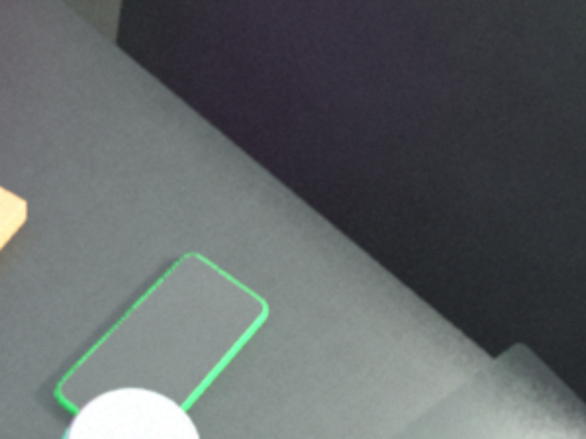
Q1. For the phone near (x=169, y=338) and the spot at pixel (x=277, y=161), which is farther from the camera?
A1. Looks like the spot at pixel (x=277, y=161).

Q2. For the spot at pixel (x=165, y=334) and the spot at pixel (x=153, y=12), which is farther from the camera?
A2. Looks like the spot at pixel (x=153, y=12).

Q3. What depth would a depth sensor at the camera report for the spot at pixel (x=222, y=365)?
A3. Maybe 68.3 cm.

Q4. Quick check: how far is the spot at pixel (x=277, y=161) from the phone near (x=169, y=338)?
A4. roughly 44.2 cm

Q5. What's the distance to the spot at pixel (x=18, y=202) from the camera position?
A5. Approximately 70.2 cm.

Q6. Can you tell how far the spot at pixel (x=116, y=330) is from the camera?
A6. The camera is 67.7 cm from the spot at pixel (x=116, y=330).

